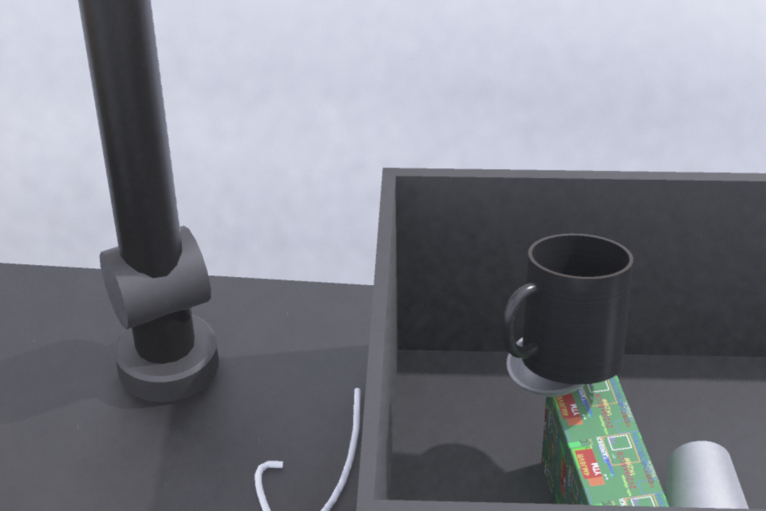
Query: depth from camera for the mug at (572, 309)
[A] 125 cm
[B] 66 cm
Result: A
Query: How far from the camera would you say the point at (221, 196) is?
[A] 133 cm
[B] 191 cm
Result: B
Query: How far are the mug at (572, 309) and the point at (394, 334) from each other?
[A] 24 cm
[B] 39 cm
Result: A
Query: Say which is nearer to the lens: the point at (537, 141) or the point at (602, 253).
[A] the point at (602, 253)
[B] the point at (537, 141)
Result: A
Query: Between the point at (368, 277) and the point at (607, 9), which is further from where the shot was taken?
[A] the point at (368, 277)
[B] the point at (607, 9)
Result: A
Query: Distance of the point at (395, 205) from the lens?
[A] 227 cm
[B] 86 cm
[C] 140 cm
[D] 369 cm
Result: C
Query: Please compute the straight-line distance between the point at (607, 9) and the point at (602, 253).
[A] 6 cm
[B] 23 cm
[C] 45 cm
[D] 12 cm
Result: C
